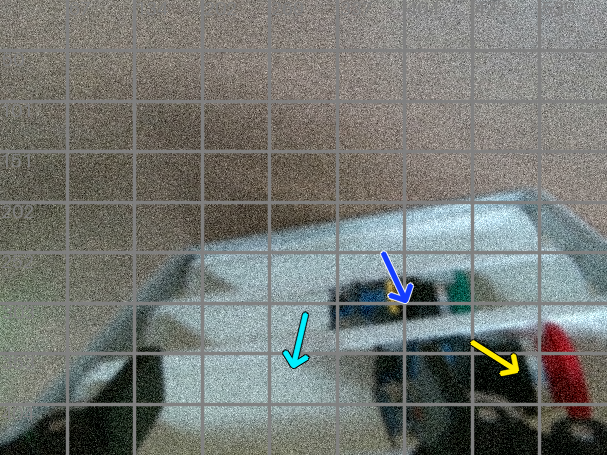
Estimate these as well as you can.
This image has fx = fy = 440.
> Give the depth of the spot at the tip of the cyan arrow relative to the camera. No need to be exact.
About 19 centimetres
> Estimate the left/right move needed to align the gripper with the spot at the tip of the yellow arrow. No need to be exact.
8 centimetres to the right
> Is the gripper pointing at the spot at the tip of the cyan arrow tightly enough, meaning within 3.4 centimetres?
Yes
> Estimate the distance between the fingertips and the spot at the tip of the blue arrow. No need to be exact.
About 8 centimetres
